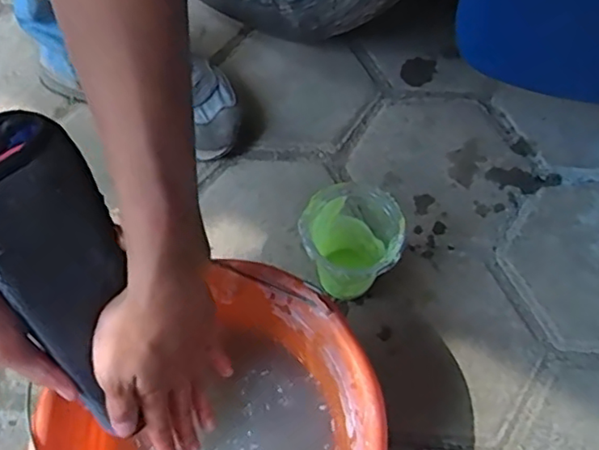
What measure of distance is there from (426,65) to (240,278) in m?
0.417

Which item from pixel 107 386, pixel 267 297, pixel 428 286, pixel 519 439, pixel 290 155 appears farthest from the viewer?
pixel 290 155

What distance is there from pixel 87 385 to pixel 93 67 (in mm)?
203

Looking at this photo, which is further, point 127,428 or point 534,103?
point 534,103

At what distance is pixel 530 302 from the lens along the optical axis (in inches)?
23.96

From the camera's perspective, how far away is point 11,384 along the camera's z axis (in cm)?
59.2

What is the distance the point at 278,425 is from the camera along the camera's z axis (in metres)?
0.491

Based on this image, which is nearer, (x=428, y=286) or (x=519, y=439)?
(x=519, y=439)

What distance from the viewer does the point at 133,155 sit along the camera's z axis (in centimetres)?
30.8

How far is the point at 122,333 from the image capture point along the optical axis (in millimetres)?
357

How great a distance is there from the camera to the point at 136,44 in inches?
11.23

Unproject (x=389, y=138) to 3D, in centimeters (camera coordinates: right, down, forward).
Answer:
(10.6, -10.2, 71.0)

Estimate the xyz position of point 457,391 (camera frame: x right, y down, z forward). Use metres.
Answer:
(0.152, 0.159, 0.575)

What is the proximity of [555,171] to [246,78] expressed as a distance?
38.8cm

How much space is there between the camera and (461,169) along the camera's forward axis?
68.1 centimetres

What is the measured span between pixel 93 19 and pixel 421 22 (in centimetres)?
57.3

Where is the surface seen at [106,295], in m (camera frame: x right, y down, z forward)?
(-0.122, 0.045, 0.380)

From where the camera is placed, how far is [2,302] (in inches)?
13.81

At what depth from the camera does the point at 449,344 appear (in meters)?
0.595

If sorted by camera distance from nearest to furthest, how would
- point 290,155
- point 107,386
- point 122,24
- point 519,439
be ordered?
point 122,24
point 107,386
point 519,439
point 290,155

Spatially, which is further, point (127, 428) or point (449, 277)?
point (449, 277)
